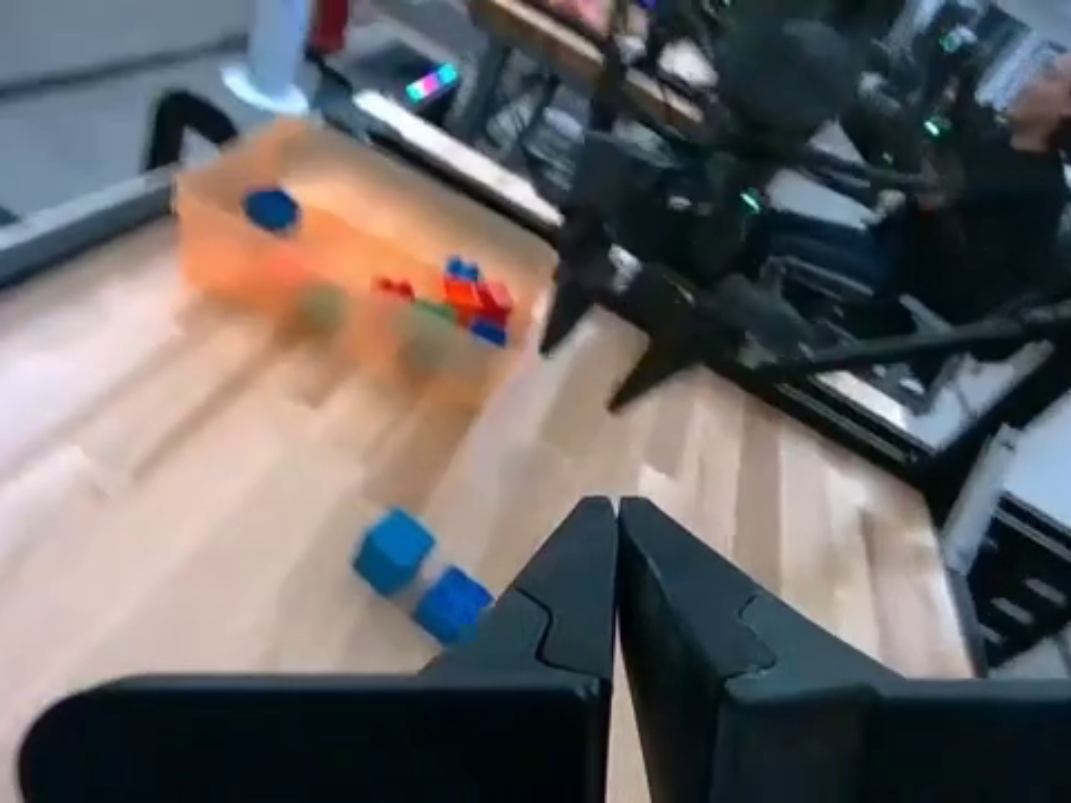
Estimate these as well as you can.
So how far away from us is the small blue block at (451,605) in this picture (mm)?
Maybe 385 millimetres.
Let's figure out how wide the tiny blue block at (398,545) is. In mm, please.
I'd put it at 41 millimetres.
